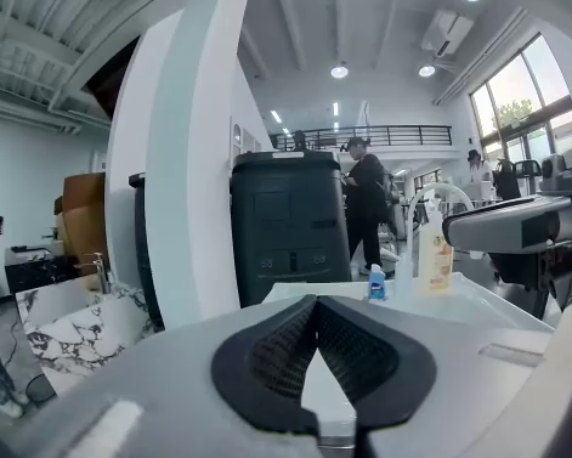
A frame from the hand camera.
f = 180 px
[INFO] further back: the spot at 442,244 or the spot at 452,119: The spot at 452,119.
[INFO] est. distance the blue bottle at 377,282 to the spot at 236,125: 2.24 meters.
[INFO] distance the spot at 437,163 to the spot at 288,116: 5.54 meters.
